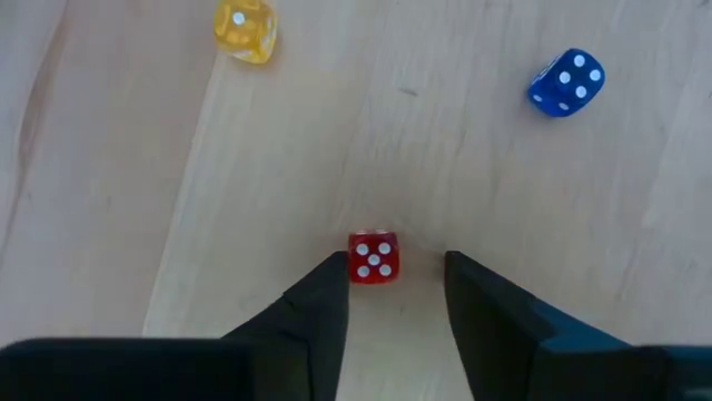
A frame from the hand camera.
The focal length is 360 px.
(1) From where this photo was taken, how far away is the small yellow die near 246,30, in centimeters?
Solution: roughly 9.9 cm
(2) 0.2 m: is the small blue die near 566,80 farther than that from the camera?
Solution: no
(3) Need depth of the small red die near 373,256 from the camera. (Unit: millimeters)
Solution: roughly 107 mm
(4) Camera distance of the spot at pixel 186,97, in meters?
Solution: roughly 0.111 m
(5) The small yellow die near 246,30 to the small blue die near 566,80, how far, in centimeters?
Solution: roughly 8.9 cm
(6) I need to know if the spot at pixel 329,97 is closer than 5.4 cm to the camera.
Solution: no
